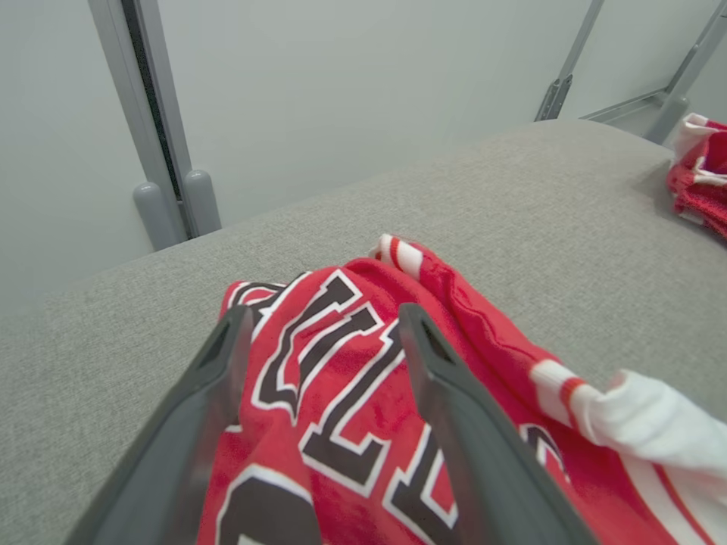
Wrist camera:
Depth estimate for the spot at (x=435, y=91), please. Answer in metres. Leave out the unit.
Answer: 0.751
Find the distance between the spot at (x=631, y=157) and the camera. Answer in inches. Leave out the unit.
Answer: 16.1
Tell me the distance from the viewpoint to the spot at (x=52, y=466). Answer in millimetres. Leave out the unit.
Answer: 137
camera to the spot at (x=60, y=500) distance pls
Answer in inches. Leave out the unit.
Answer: 5.1
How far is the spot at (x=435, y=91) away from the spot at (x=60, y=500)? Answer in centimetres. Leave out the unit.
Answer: 80.8
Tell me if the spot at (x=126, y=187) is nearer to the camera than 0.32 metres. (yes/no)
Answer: no
